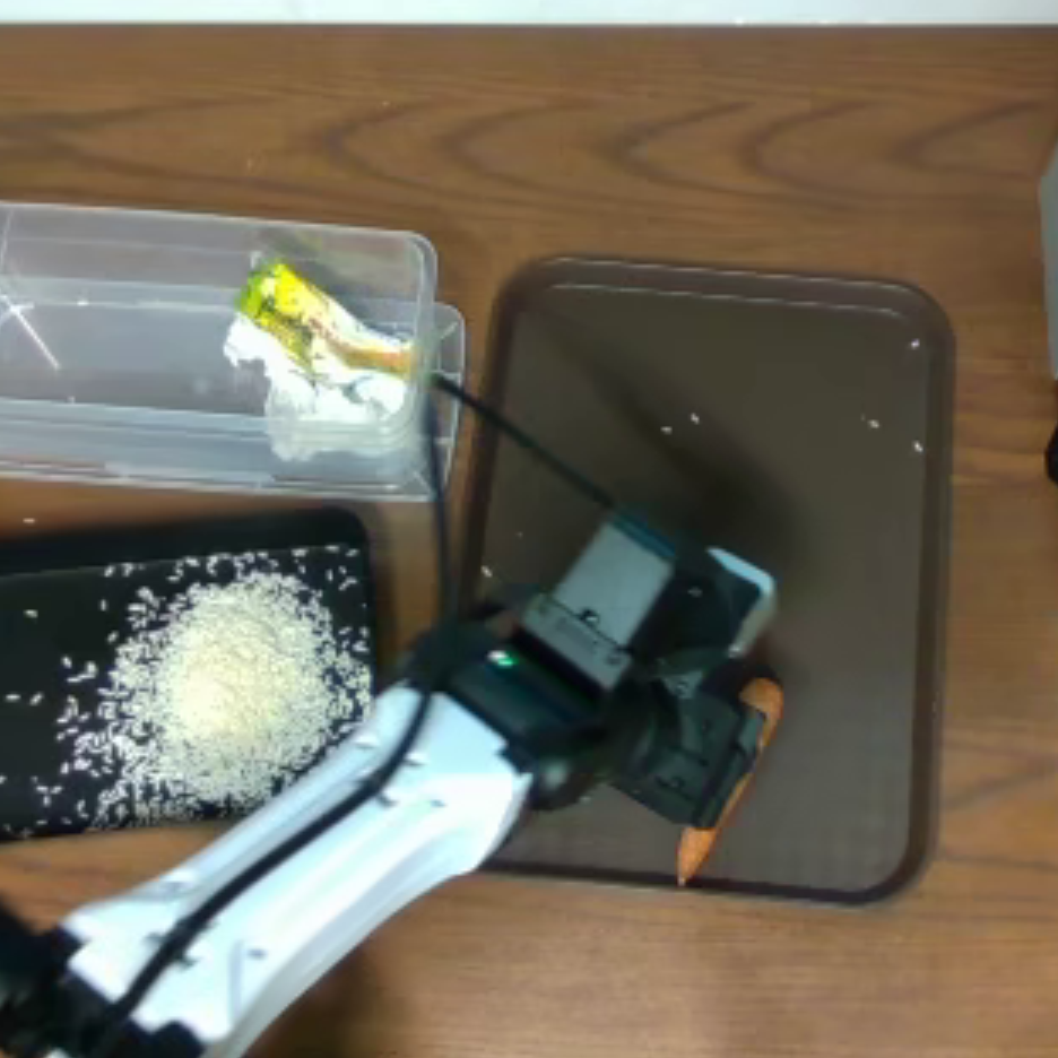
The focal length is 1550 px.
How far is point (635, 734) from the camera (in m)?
0.701
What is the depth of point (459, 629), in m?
0.613
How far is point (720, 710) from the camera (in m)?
0.744
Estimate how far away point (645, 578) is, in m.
0.638
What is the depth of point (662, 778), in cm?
75.2
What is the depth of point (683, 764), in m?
0.748
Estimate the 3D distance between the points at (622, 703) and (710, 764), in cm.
7.7
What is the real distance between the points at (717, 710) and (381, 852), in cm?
26.1
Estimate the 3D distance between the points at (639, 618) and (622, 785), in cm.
14.9
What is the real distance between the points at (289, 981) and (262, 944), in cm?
2.6
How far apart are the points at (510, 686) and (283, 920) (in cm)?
14.7
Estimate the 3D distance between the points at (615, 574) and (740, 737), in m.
0.142
